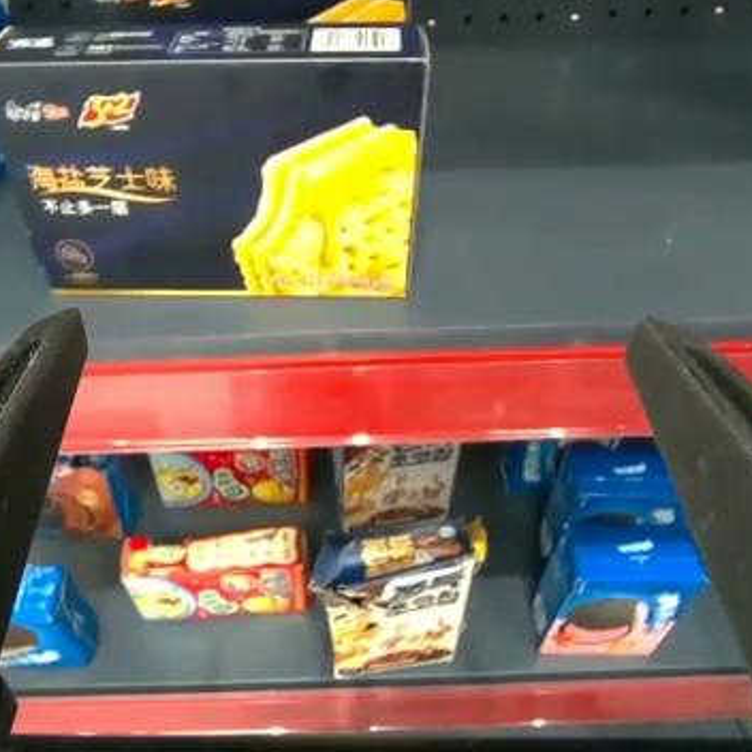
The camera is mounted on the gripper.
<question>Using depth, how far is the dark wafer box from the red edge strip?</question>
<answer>About 0.096 metres</answer>
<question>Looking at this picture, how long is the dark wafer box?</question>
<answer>About 0.146 metres</answer>
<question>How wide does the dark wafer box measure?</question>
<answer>About 0.098 metres</answer>
